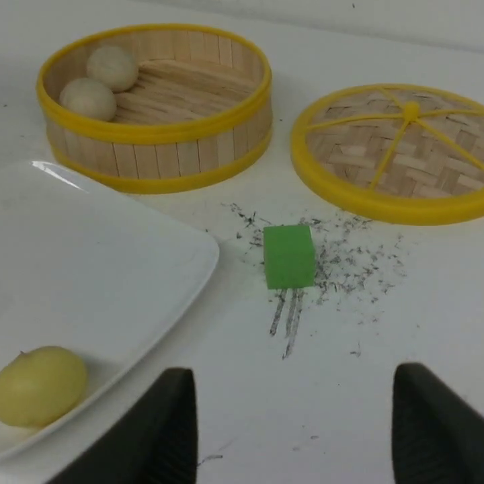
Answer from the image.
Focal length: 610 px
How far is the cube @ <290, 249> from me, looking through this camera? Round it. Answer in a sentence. The cube @ <290, 249> appears at a camera distance of 17 inches.
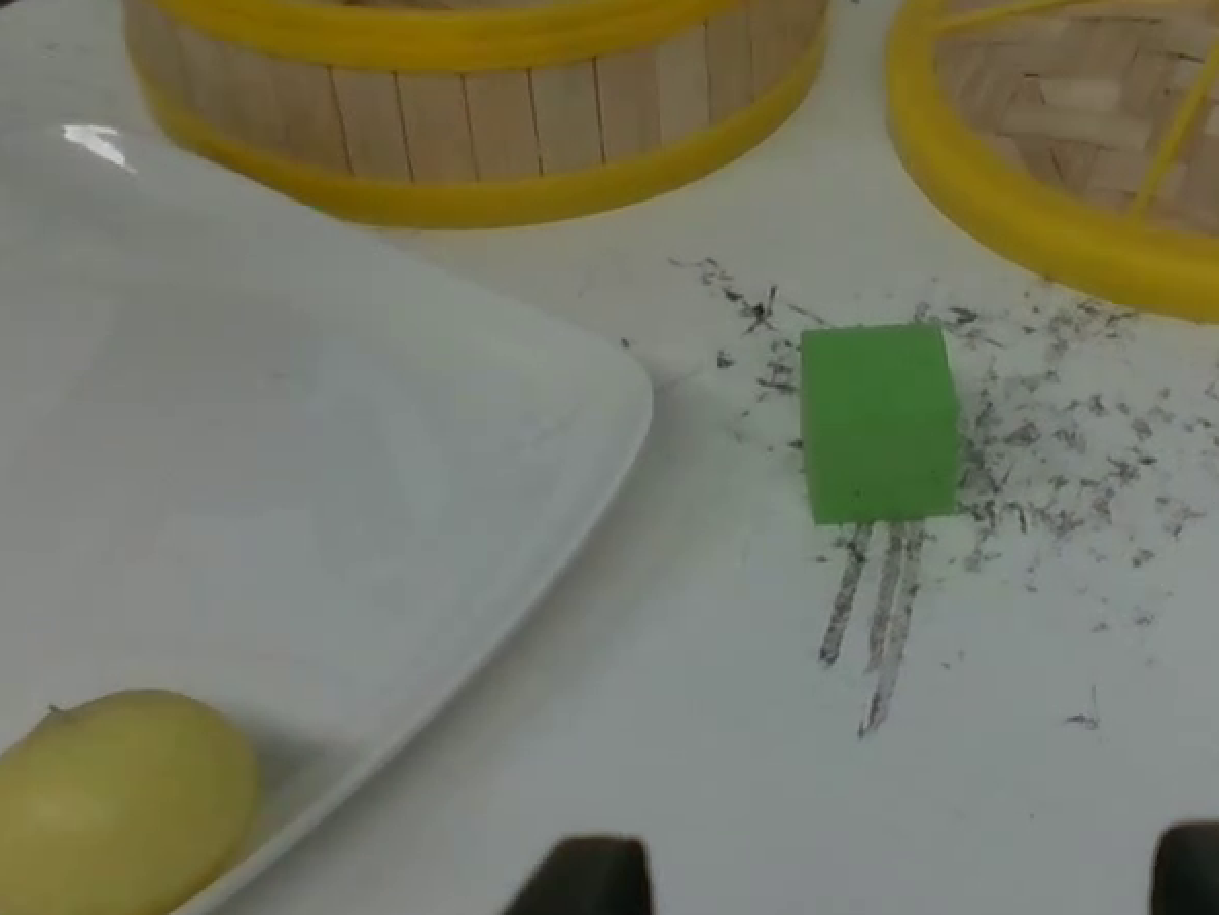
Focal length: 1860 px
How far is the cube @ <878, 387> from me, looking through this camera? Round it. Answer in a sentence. The cube @ <878, 387> appears at a camera distance of 17 inches.
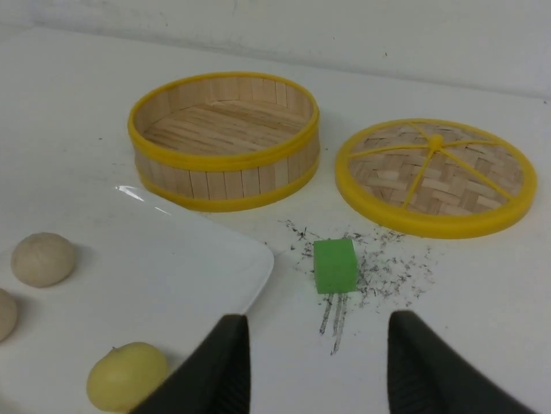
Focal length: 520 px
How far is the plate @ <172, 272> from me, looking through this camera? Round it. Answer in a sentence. The plate @ <172, 272> appears at a camera distance of 19 inches.
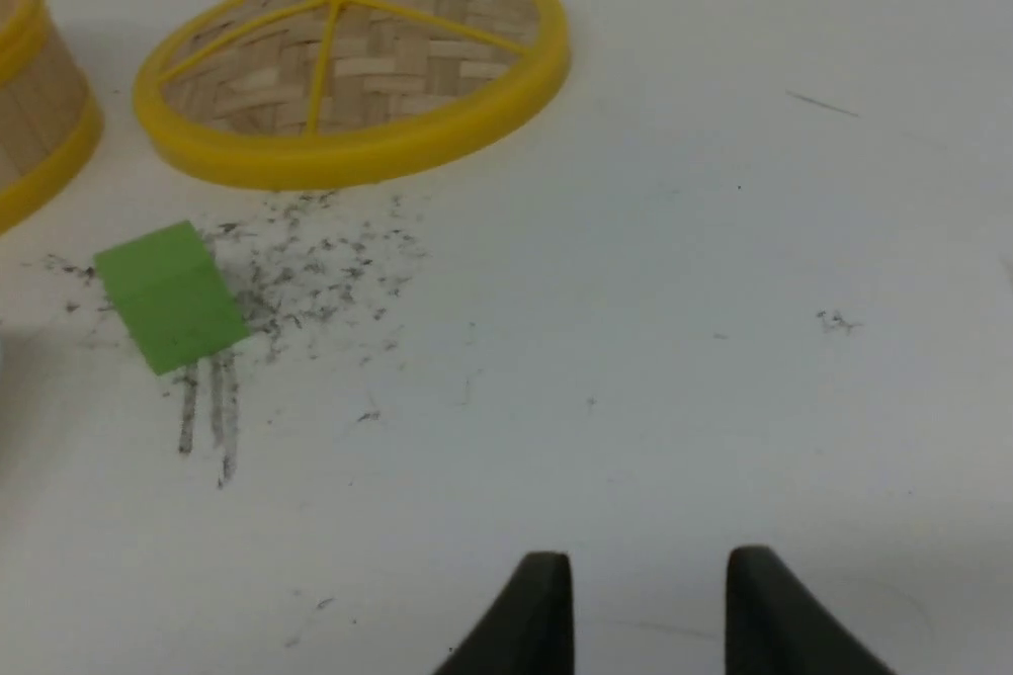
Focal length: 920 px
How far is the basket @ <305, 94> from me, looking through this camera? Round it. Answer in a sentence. The basket @ <305, 94> appears at a camera distance of 16 inches.
